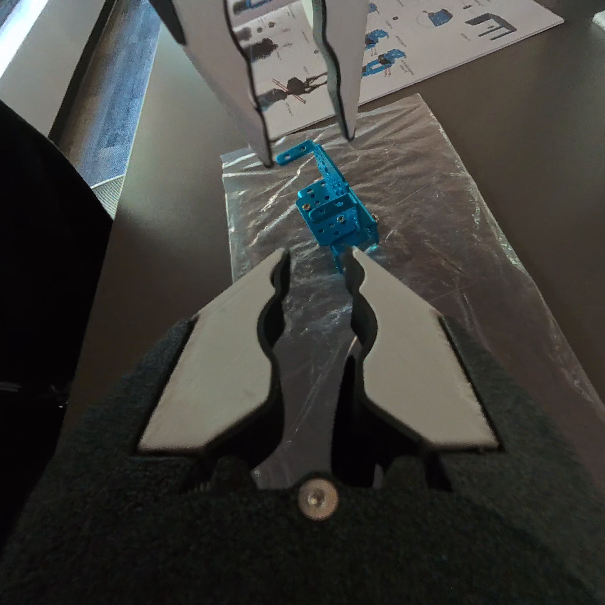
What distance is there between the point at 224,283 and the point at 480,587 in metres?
0.21

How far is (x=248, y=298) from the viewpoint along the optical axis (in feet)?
0.34

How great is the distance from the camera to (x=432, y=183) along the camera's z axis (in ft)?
0.73

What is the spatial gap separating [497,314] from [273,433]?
15.5 cm

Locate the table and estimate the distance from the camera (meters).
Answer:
(528, 127), 0.224 meters

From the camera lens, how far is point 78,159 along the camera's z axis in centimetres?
179.4

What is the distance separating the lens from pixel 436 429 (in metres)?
0.07

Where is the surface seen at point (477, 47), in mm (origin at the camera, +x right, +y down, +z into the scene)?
(152, -221, 269)

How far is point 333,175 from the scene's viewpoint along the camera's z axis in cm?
19.8

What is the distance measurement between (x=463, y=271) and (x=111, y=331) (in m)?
0.24

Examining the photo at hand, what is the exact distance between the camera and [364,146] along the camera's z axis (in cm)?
25.5

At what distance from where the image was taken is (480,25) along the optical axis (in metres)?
0.28

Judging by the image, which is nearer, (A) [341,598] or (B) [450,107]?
(A) [341,598]

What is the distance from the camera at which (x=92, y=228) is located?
291 mm

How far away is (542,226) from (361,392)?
190 millimetres

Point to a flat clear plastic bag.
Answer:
(420, 231)

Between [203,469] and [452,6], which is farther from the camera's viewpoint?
[452,6]

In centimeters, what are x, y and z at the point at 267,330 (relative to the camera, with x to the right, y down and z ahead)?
(-1.0, 0.7, 9.8)

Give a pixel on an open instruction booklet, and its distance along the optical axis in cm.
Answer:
[441, 14], 29.9 cm

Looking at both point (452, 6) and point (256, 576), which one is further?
point (452, 6)
